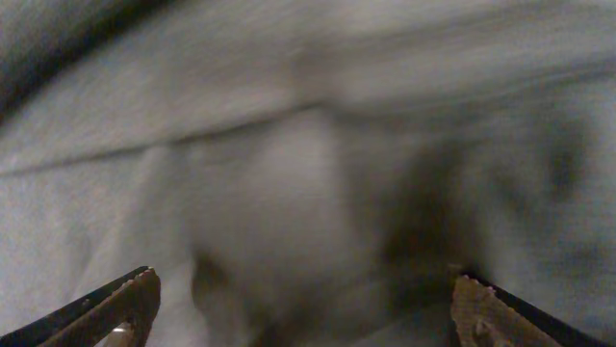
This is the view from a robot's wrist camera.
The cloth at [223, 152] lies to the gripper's left.
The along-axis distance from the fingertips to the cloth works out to 35 mm.
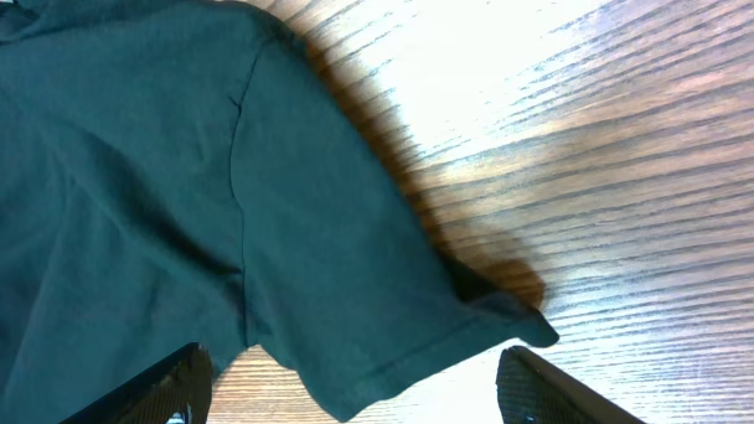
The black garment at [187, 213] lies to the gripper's left.
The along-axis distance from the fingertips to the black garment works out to 137 mm.
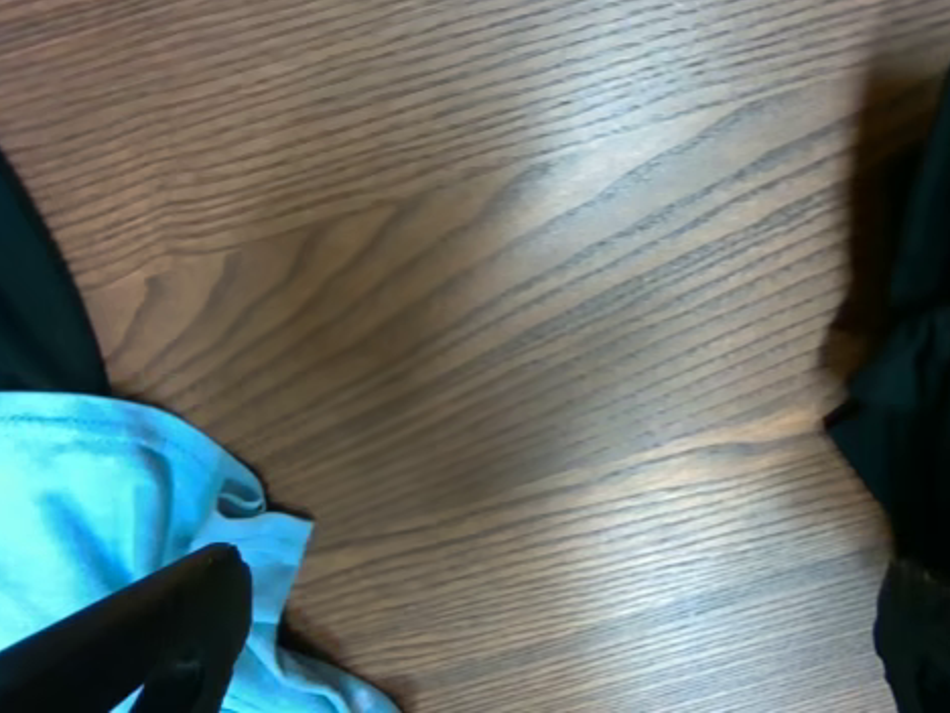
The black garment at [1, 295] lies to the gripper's left.
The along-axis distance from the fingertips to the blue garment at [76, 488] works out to 113 mm.
